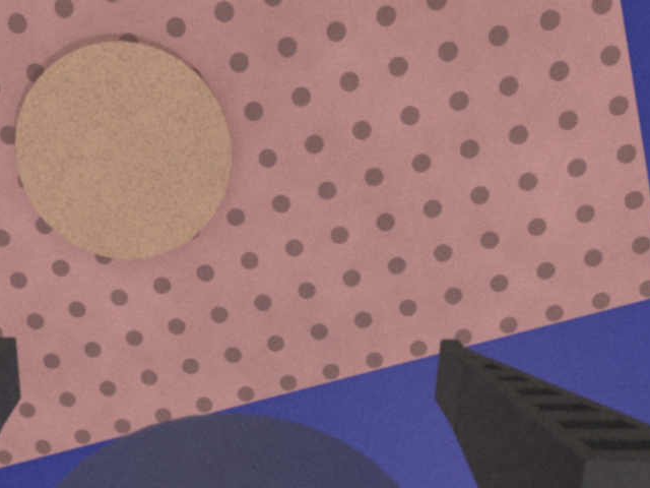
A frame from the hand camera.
How far left/right must the TCP travel to sit in line with the coaster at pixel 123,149?
(A) left: 4.9 cm (B) right: 4.9 cm
=> (A)
How far above or below the gripper's pointing line does the coaster sit in the in-hand camera?
(A) down: 3.2 cm (B) up: 3.2 cm
=> (B)
Need depth of the coaster from the camera.
(A) 18.5 cm (B) 11.3 cm (C) 7.0 cm (D) 30.1 cm
=> (D)
In end-effector terms, how much left/right and up/down until the tool tip points at the spot at pixel 491,26?
(A) left: 11.2 cm / up: 8.5 cm (B) left: 11.2 cm / down: 8.5 cm (C) right: 11.2 cm / down: 8.5 cm (D) right: 11.2 cm / up: 8.5 cm
=> (D)
lateral/vertical alignment correction for the spot at pixel 577,198
(A) right: 15.8 cm / up: 1.0 cm (B) left: 15.8 cm / up: 1.0 cm
=> (A)
